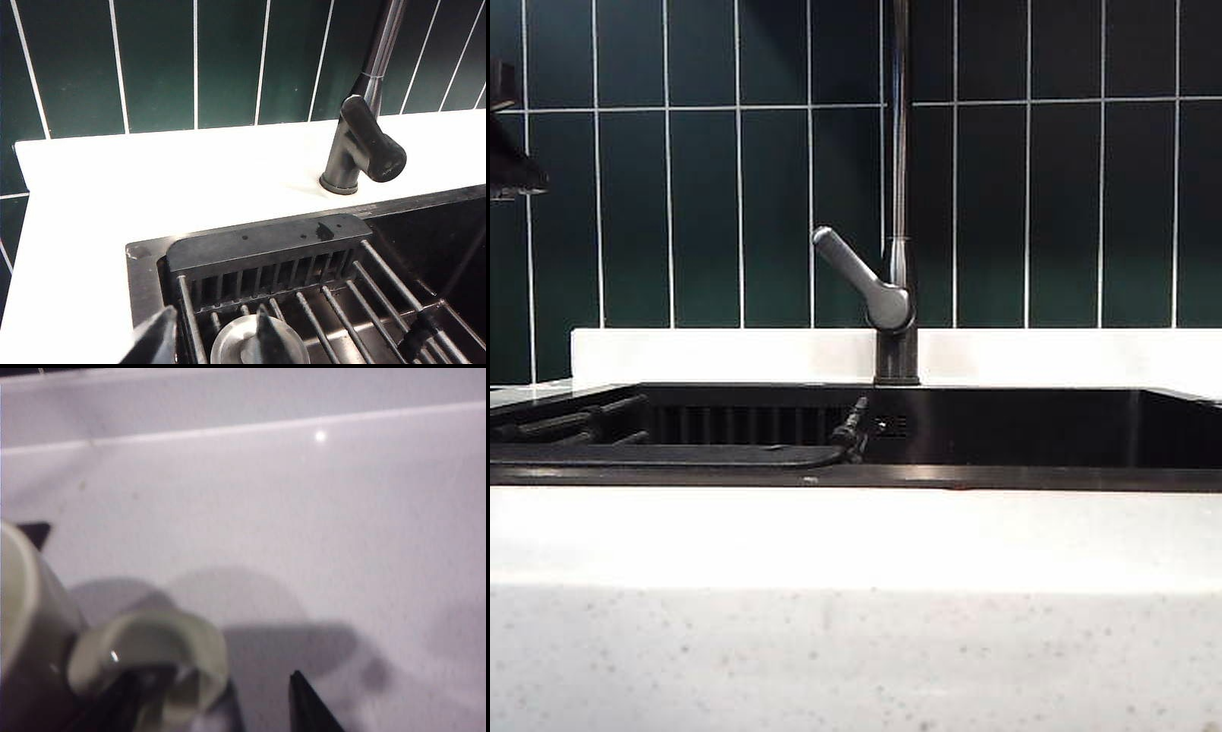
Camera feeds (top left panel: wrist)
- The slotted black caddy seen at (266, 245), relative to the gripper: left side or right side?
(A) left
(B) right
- B
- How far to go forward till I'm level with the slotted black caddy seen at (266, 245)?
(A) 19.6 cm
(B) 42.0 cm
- A
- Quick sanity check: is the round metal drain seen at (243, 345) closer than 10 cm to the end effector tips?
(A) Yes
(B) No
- B
